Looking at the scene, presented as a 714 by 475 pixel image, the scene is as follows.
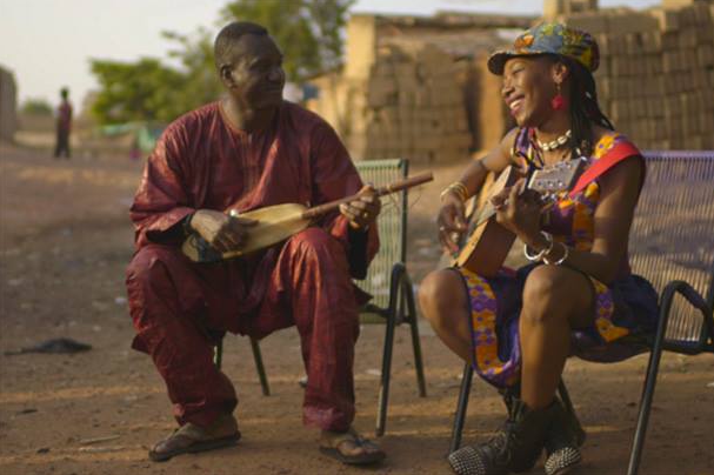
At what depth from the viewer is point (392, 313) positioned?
439 cm

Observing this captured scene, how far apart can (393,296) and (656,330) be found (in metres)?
1.16

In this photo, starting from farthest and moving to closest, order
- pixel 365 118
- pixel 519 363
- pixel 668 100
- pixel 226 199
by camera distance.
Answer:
pixel 365 118 > pixel 668 100 > pixel 226 199 > pixel 519 363

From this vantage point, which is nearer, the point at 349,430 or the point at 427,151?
the point at 349,430

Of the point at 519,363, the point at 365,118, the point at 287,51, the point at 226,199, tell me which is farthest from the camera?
the point at 287,51

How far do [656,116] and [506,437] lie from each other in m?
11.9

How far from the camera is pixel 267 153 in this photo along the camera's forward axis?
439 centimetres

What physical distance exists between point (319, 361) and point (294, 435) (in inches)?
22.6

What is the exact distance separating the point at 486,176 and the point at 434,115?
14.3 metres

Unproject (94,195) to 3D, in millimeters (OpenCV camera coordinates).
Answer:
(-3824, -609, 15988)

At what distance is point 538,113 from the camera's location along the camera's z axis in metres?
3.82

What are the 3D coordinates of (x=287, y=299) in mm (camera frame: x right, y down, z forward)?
(-263, 234, 4153)

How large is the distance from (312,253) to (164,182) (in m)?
0.74

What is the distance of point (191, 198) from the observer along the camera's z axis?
14.5ft

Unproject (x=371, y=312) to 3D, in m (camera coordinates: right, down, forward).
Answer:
(0.06, 0.31, 4.60)

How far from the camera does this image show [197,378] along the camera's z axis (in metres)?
4.14

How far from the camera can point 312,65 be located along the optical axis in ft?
131

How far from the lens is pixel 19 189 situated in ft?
52.3

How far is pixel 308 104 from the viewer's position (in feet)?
72.4

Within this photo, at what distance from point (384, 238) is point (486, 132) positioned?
1380 centimetres

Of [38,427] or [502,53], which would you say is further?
[38,427]

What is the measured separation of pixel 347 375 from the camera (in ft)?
13.2

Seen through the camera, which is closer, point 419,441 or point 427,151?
point 419,441
